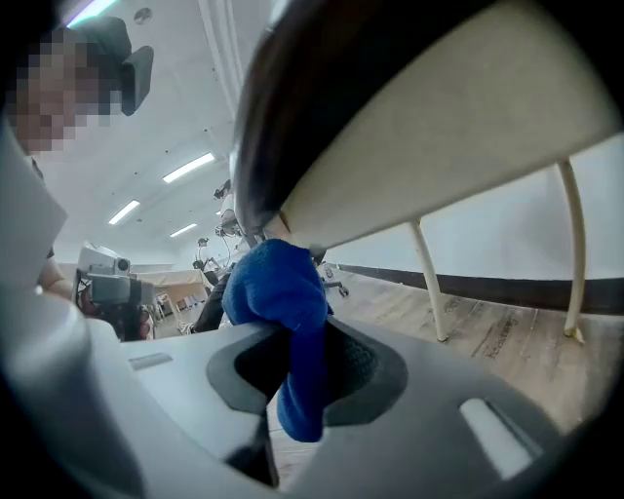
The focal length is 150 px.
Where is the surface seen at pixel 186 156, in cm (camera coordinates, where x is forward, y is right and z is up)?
(263.6, -308.9, 218.8)

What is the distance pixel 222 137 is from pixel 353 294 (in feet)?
13.712

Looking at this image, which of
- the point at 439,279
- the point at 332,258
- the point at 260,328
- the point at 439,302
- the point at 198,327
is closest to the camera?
the point at 260,328

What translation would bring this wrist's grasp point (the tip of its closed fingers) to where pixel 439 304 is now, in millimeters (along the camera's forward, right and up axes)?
(180, 322, -95)

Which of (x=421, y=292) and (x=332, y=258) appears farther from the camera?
(x=332, y=258)

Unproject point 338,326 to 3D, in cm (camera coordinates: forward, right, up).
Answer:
(8.6, 1.7, -5.1)

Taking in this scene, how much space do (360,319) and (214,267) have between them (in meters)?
3.919

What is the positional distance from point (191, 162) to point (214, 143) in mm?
980

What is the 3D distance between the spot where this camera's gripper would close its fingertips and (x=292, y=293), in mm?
28

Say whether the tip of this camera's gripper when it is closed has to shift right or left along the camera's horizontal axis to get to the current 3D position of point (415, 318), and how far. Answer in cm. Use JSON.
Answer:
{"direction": "right", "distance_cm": 37.8}

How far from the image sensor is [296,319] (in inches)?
3.40

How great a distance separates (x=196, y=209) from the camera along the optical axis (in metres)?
4.668

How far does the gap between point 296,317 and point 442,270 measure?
622 millimetres

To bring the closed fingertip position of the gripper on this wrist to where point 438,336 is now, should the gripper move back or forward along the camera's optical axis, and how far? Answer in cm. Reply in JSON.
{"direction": "forward", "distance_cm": 18.9}

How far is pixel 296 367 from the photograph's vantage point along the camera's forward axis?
82mm

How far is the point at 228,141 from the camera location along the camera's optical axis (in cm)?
292.8

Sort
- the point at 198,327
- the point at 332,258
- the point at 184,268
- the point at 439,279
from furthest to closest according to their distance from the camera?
the point at 184,268 → the point at 332,258 → the point at 198,327 → the point at 439,279

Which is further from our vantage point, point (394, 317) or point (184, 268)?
point (184, 268)

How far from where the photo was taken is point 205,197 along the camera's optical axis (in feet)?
14.411

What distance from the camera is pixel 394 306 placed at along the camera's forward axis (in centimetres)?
57.7

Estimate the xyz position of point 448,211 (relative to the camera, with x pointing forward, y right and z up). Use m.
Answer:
(0.360, 0.429, 0.108)

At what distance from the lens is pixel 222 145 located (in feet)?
9.656

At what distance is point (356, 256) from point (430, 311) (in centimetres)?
79.7

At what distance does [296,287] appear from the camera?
0.093 metres

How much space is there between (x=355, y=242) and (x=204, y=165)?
4420mm

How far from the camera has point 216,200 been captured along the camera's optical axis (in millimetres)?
4884
